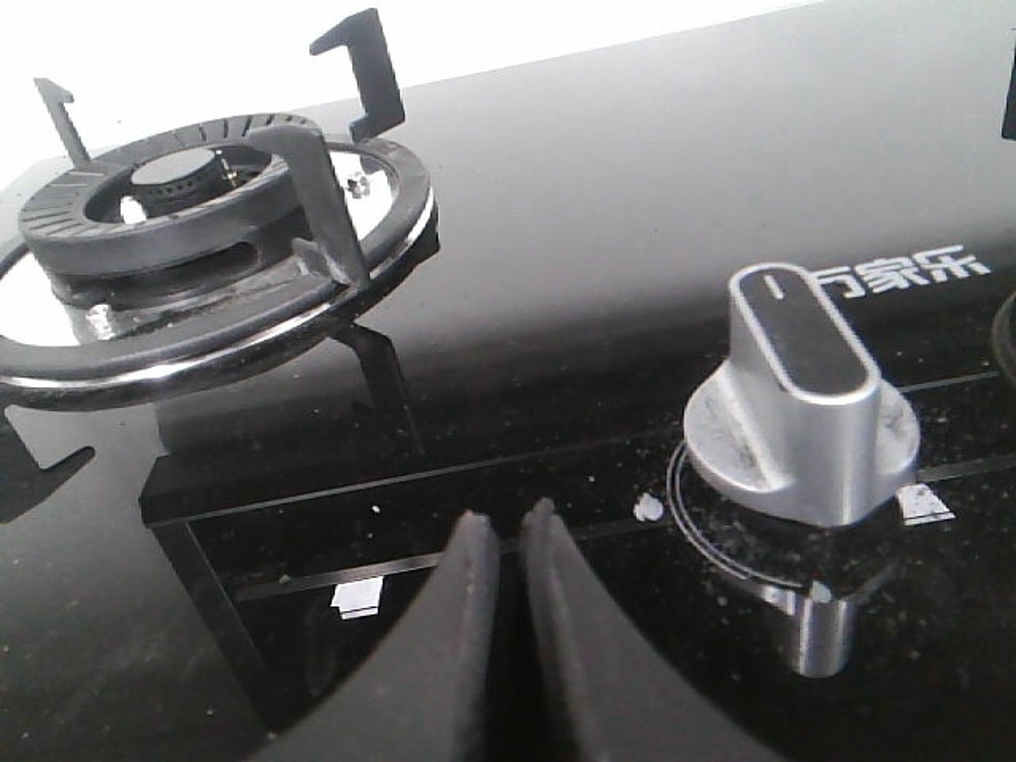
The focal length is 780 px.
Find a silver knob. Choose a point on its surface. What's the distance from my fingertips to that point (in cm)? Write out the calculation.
Where the fingertips would meet: at (506, 571), depth ≈ 11.6 cm
Silver knob: at (802, 397), depth ≈ 13.4 cm
Forward = object depth - fingertip depth = 13.4 - 11.6 = 1.8 cm
Right of the fingertips ≈ 5.1 cm
Down from the fingertips ≈ -2.5 cm
Straight-line distance = √(forward² + right² + down²) = √(1.8² + 5.1² + (-2.5)²) = 6.0 cm
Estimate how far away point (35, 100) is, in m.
0.539
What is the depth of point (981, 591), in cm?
14.2
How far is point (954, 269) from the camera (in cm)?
23.9
